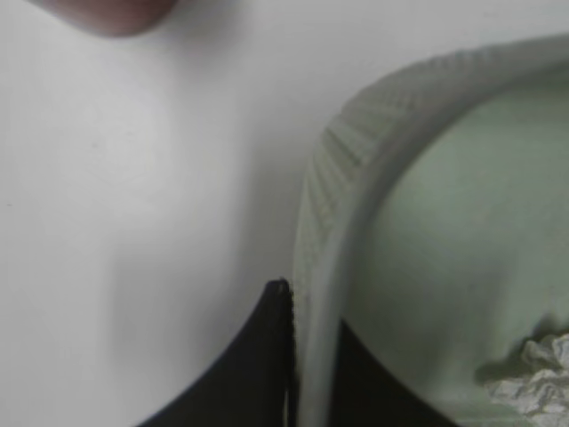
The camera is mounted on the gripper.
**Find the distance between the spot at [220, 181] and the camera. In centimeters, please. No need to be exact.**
About 17 centimeters.

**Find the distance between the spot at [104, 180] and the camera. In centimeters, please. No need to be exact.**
About 16 centimeters.

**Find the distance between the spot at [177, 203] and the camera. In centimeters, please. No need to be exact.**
About 17 centimeters.

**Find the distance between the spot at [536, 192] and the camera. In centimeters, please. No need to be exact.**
About 18 centimeters.

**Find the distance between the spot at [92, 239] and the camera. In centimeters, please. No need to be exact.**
About 17 centimeters.

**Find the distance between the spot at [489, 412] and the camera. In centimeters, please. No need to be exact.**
About 19 centimeters.

